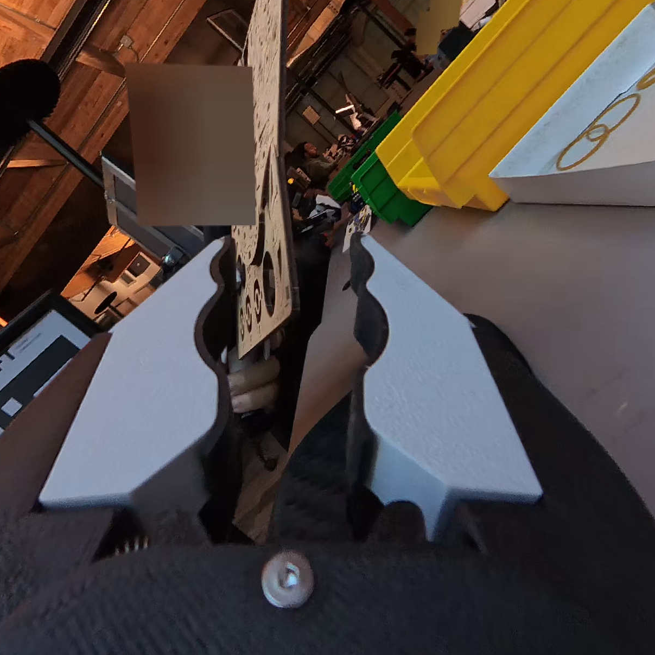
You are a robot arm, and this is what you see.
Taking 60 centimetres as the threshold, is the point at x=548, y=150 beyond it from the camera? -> no
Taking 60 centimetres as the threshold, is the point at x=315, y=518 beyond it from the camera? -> no
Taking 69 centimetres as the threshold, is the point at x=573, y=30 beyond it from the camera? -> no
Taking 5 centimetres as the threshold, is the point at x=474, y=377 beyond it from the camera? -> yes
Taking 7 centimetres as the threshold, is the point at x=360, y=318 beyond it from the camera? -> yes
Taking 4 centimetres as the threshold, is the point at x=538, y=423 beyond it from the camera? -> yes
